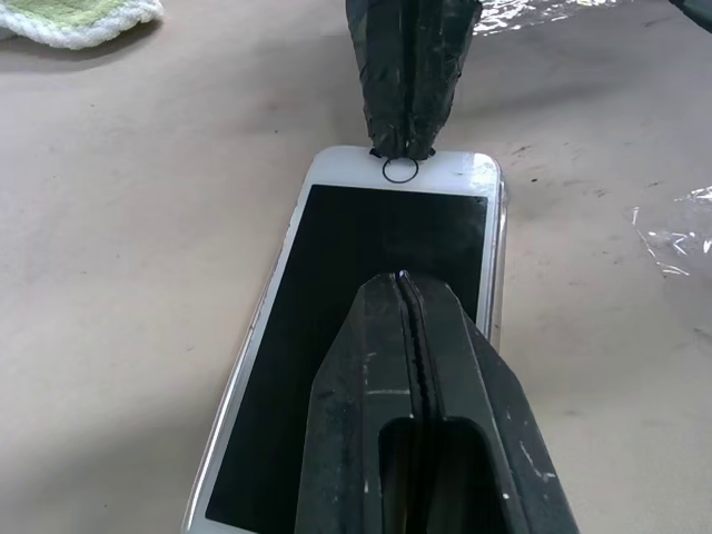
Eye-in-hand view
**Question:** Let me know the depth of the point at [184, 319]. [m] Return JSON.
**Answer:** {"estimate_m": 0.119}

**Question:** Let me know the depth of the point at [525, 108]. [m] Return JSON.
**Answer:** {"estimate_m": 0.144}

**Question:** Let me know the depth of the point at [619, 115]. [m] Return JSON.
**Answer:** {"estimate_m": 0.137}

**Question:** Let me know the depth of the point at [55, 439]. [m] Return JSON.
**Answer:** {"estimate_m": 0.105}

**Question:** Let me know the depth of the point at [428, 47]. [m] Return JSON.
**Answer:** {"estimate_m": 0.105}

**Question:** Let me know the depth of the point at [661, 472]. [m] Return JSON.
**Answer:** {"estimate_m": 0.084}

